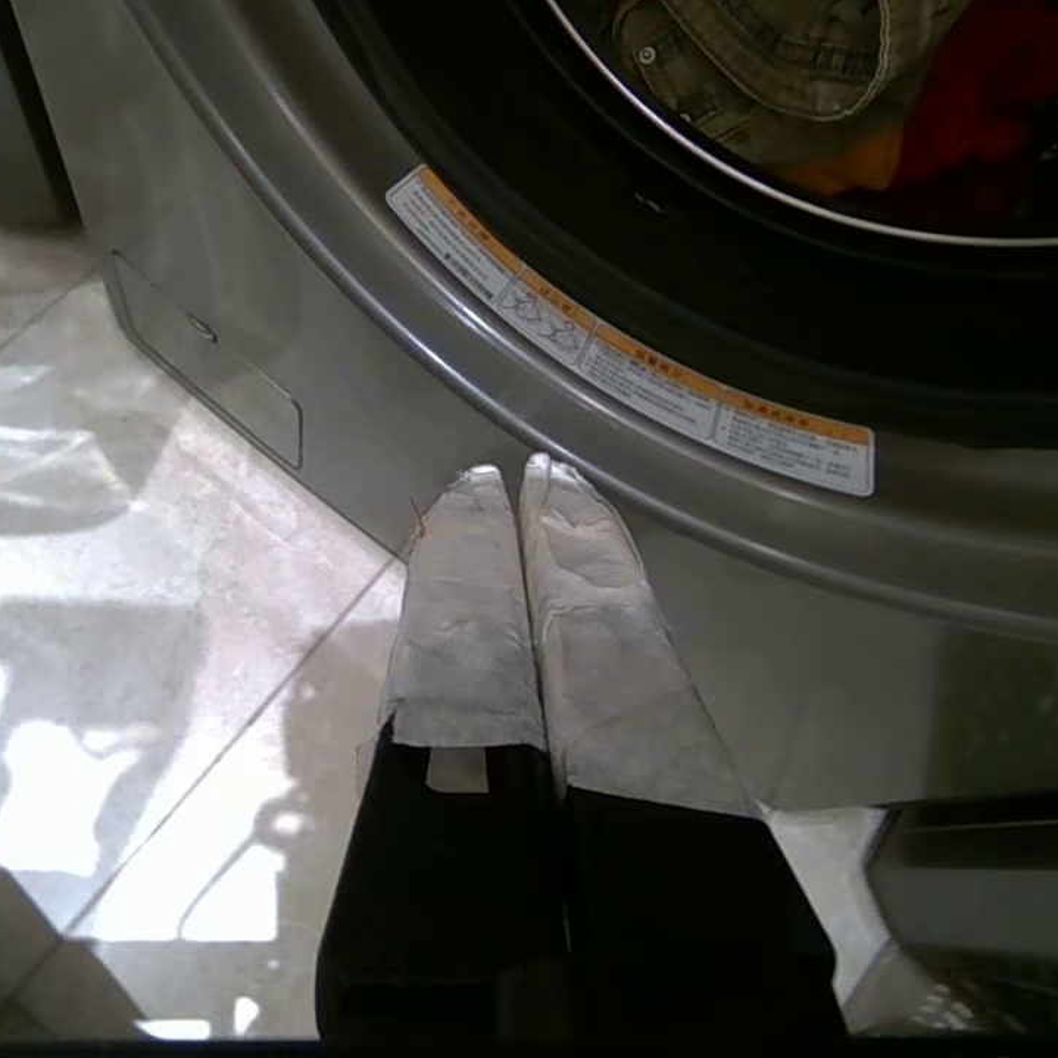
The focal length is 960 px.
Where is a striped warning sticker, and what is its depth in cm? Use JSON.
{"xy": [639, 353], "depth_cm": 41.7}
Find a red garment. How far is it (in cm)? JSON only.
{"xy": [991, 89], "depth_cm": 50.5}
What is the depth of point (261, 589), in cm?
70.2
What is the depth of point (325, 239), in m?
0.436
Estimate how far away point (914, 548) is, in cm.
37.5
